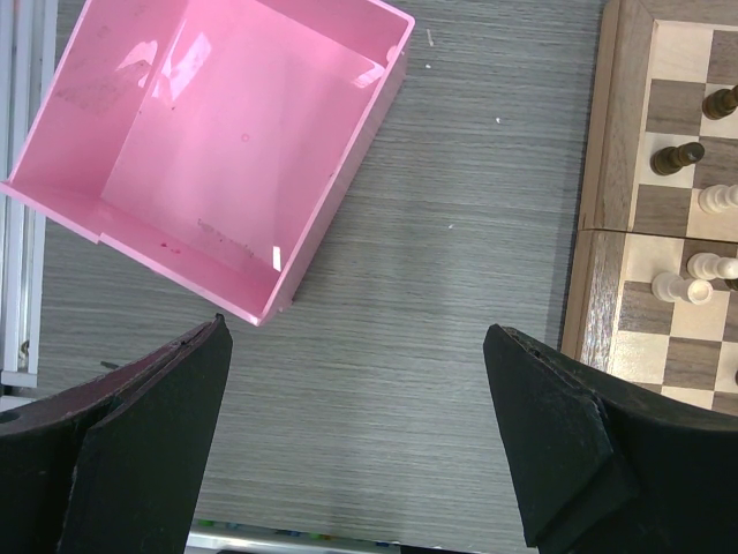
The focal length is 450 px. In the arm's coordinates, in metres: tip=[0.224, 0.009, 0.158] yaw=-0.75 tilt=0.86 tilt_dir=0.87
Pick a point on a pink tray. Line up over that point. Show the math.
Pink tray: at (203, 132)
Spot straight below the gripper: (373, 303)
Gap right in the image ≈ -0.109 m
Gap up in the image ≈ 0.109 m
Image right, in the arm's axes = (cos(yaw), sin(yaw)) = (cos(-0.75), sin(-0.75)) = (0.732, -0.682)
Image up, in the arm's axes = (-sin(yaw), cos(yaw)) = (0.682, 0.732)
Move = gap right × image right + gap up × image up = -0.109 × (0.732, -0.682) + 0.109 × (0.682, 0.732) = (-0.005, 0.154) m
Target = tip + move = (0.224, 0.009) + (-0.005, 0.154) = (0.219, 0.163) m
Distance to move = √((-0.005)² + 0.154²) = 0.154 m
Lined up before moving (within 0.02 m)? 0.154 ≥ 0.02, so no
